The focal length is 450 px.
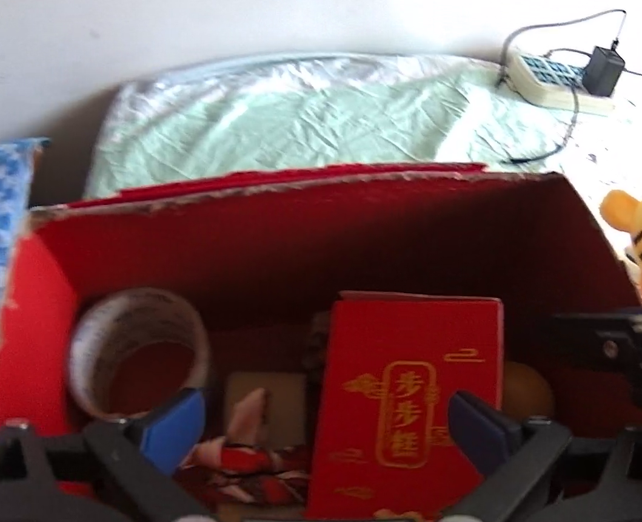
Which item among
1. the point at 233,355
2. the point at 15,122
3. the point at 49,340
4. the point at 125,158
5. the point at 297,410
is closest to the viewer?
the point at 49,340

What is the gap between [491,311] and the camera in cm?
19.3

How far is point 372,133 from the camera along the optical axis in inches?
18.09

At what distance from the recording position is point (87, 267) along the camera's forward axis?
0.738ft

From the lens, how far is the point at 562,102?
1.710ft

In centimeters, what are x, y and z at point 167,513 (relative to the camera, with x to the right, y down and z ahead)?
(-2.5, 3.9, 6.1)

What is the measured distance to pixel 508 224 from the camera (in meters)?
0.257

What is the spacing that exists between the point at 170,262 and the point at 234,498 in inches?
4.99

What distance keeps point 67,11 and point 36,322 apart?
0.438 meters

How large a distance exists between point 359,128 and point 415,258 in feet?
0.776

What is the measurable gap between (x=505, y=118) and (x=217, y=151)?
34.1 centimetres

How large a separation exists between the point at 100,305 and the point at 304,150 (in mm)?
259

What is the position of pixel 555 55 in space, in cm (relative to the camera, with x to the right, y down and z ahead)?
(35.1, -31.7, 57.0)

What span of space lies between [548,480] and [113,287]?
239 mm

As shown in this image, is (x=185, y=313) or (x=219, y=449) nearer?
(x=219, y=449)

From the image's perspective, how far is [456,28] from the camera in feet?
1.804

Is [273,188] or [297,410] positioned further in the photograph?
[297,410]

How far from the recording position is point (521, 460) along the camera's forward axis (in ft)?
0.248

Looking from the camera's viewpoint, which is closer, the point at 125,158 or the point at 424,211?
the point at 424,211

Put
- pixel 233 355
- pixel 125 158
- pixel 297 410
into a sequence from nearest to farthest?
pixel 297 410
pixel 233 355
pixel 125 158

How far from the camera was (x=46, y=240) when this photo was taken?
20.0 centimetres

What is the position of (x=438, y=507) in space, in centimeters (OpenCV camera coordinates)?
(4.9, 10.2, 16.3)

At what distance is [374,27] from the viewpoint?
533 millimetres
